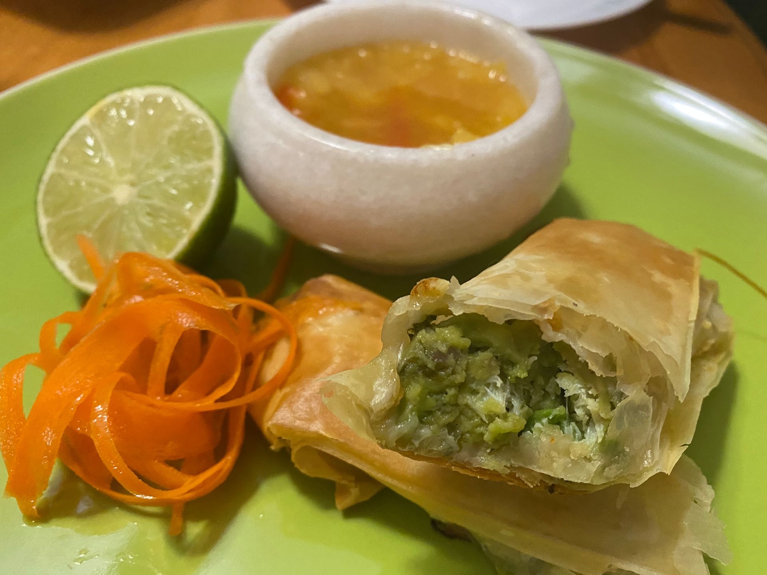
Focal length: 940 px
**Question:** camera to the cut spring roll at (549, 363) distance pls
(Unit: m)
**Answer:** Around 0.163 m

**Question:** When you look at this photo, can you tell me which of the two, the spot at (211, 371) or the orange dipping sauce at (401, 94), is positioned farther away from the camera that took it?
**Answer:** The orange dipping sauce at (401, 94)

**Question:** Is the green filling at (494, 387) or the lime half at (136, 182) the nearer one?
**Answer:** The green filling

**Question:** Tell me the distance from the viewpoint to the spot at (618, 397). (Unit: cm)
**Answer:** Around 16.0 cm

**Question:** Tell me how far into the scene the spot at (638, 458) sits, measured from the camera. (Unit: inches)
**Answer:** Around 6.3 in

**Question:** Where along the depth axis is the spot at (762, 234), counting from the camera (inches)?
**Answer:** Around 9.4 in

